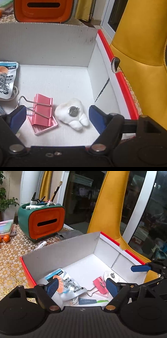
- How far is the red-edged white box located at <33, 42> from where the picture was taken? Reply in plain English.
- Approximately 26.1 centimetres.
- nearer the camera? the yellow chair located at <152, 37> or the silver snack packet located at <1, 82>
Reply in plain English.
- The silver snack packet is closest.
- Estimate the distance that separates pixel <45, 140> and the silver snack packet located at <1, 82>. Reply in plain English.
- Just about 13.1 centimetres.
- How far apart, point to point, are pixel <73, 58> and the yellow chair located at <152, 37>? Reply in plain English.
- ~23.2 centimetres
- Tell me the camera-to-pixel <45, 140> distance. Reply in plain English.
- 21.1 centimetres or so.
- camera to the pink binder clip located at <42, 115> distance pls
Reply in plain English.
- Estimated at 21.1 centimetres.
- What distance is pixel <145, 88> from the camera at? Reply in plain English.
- It's about 38.1 centimetres away.
